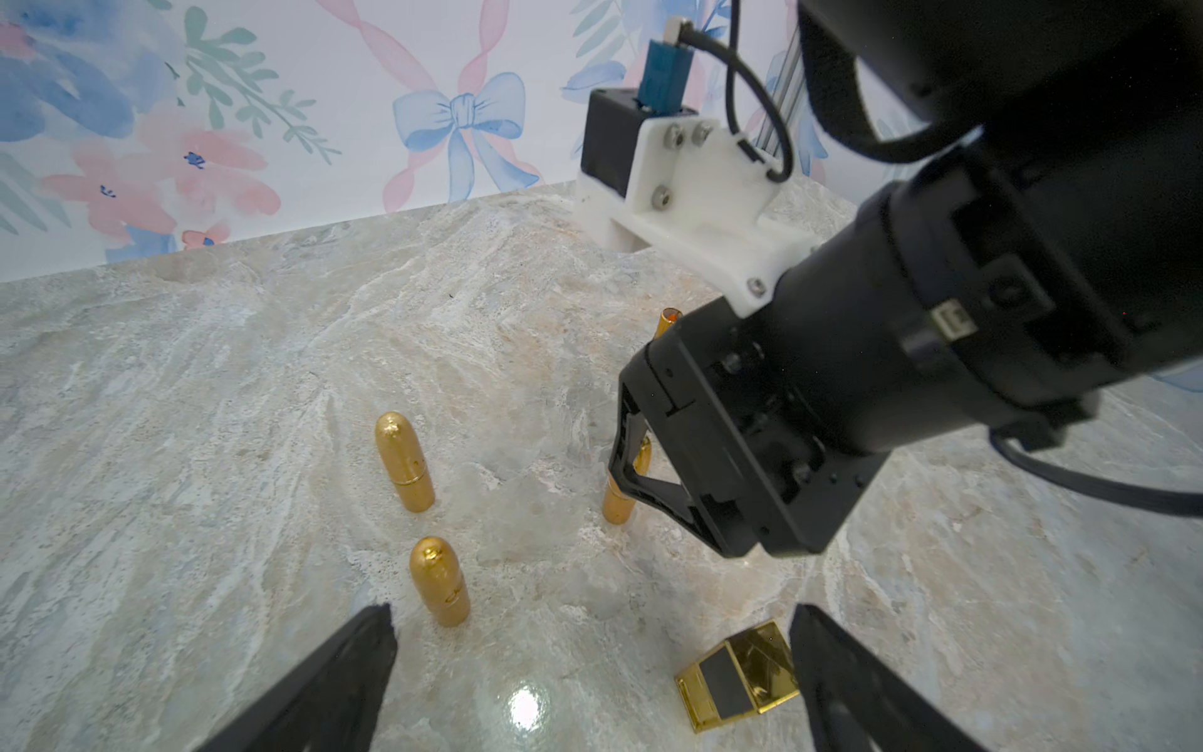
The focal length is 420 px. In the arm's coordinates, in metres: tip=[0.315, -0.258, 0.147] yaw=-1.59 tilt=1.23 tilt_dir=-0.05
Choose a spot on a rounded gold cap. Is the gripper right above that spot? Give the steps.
Rounded gold cap: pixel (436, 573)
Spot straight below the gripper: (565, 718)
Gap right in the image ~ -0.056 m
Gap up in the image ~ 0.034 m
Image right, in the arm's axes = (cos(yaw), sin(yaw)) = (cos(-1.59), sin(-1.59)) = (-0.019, -1.000)
Image up, in the arm's axes = (-sin(yaw), cos(yaw)) = (1.000, -0.019)
Move = gap right * image right + gap up * image up = -0.056 * (-0.019, -1.000) + 0.034 * (1.000, -0.019) = (0.035, 0.055) m
Goal = tip + move = (0.315, -0.258) + (0.035, 0.055) = (0.350, -0.203) m
Distance to move = sqrt(0.035**2 + 0.055**2) = 0.065 m
Lined up (within 0.02 m)? 0.065 >= 0.02, so no
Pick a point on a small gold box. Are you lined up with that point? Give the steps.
Small gold box: pixel (741, 680)
Spot straight below the gripper: (565, 718)
Gap right in the image ~ 0.059 m
Gap up in the image ~ 0.001 m
Image right, in the arm's axes = (cos(yaw), sin(yaw)) = (cos(-1.59), sin(-1.59)) = (-0.019, -1.000)
Image up, in the arm's axes = (-sin(yaw), cos(yaw)) = (1.000, -0.019)
Move = gap right * image right + gap up * image up = 0.059 * (-0.019, -1.000) + 0.001 * (1.000, -0.019) = (0.000, -0.059) m
Goal = tip + move = (0.315, -0.258) + (0.000, -0.059) = (0.315, -0.317) m
Distance to move = sqrt(0.000**2 + (-0.059)**2) = 0.059 m
Lined up (within 0.02 m)? 0.059 >= 0.02, so no
